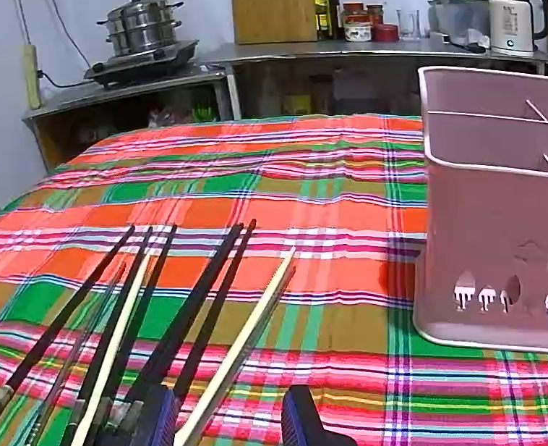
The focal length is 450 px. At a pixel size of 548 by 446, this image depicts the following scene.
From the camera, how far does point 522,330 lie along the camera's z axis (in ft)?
0.74

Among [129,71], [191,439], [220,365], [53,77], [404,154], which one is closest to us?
[191,439]

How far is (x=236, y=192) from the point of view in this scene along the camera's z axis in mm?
430

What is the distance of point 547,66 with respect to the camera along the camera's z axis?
120.6 cm

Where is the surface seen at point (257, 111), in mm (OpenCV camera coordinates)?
(-57, -414, 1629)

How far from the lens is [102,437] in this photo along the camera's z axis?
20.2 cm

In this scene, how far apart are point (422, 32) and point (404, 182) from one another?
140.4cm

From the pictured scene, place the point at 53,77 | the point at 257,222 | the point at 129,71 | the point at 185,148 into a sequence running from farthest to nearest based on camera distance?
the point at 53,77 > the point at 129,71 > the point at 185,148 > the point at 257,222

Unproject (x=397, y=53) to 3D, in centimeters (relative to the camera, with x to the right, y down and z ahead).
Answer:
(36.8, -50.4, 121.5)

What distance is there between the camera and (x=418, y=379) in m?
0.22

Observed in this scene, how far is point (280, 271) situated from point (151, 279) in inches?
3.91

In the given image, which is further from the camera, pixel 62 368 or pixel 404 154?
pixel 404 154

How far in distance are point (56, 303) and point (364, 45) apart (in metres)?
1.34

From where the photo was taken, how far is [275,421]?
0.21m

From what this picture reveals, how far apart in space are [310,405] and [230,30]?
1.76 m

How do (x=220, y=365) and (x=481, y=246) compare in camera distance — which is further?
(x=220, y=365)

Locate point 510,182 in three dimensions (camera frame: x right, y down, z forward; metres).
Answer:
(0.111, -0.022, 0.188)

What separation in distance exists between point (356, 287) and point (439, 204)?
0.340 ft

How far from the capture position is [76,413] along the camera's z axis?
21.6cm

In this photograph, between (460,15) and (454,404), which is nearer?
(454,404)

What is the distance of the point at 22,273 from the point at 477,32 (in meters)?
1.52

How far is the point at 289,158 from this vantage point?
0.49 metres

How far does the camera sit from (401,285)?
295 millimetres
